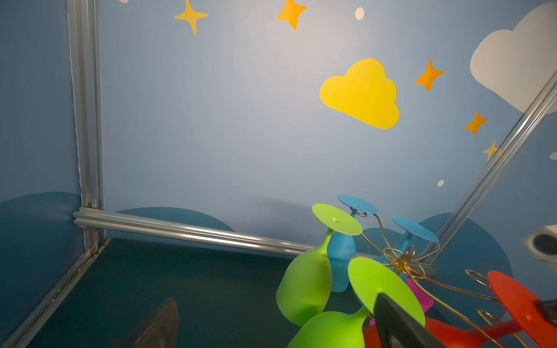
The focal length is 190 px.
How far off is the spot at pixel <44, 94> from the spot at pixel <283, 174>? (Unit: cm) 49.1 centimetres
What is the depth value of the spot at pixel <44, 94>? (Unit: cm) 34.2 centimetres
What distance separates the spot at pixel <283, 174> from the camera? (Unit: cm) 56.0 centimetres
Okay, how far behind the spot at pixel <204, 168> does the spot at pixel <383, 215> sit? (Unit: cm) 19.9 centimetres
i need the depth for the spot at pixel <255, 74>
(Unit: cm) 43.9 centimetres
